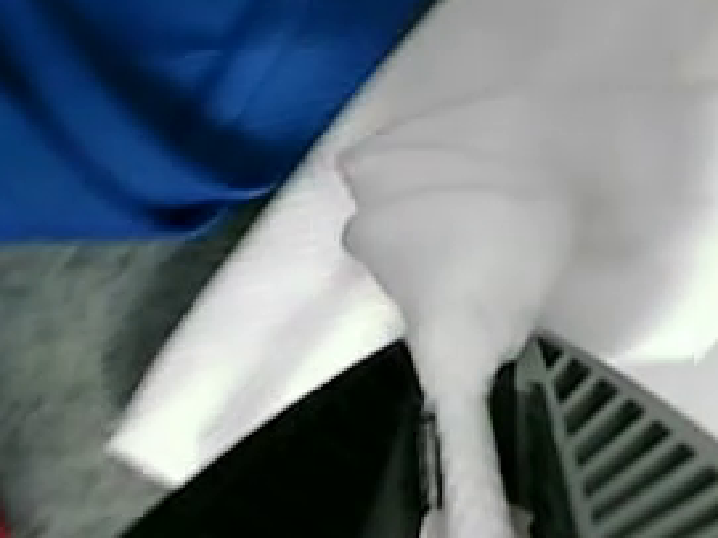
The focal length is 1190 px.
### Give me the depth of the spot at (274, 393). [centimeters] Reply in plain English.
The z-distance from the camera to the spot at (274, 393) is 15.6 centimetres.

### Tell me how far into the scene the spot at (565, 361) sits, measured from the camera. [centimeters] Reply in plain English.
The spot at (565, 361) appears at a camera distance of 12.0 centimetres.

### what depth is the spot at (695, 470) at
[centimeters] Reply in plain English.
The spot at (695, 470) lies at roughly 10.2 centimetres from the camera.

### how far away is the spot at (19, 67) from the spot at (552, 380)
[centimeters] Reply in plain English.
distance from the spot at (552, 380) to the spot at (19, 67) is roughly 7.4 centimetres

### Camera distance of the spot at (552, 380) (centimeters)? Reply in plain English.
The camera sees the spot at (552, 380) at a depth of 11.8 centimetres.

